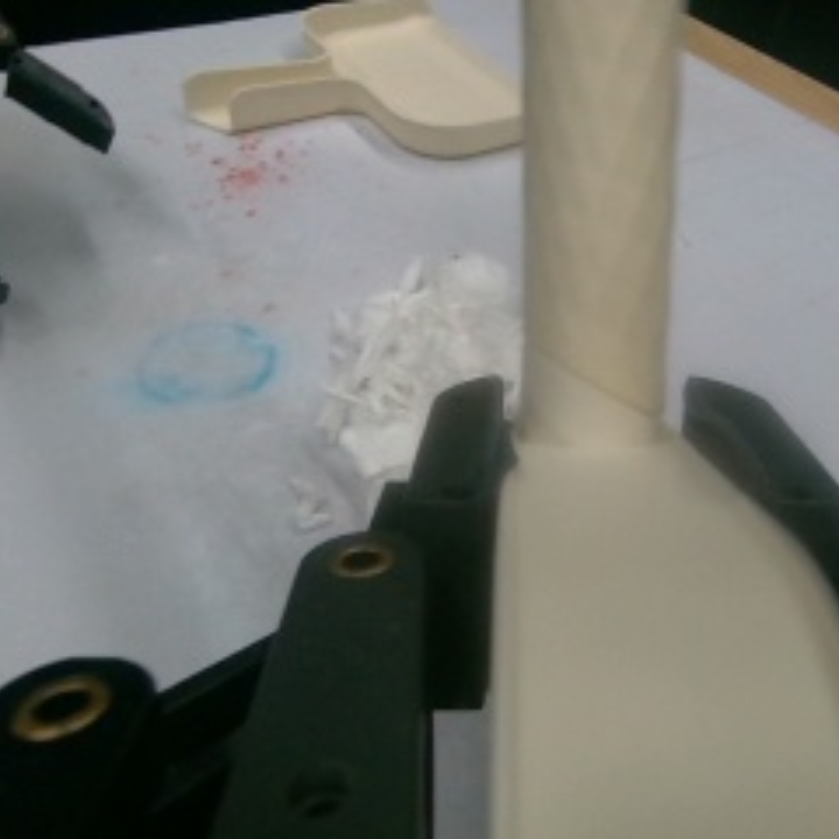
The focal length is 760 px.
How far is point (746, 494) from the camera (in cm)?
8.7
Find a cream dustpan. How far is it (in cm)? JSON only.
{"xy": [393, 71], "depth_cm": 45.6}
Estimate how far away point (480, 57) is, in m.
0.471
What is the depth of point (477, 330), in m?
0.301
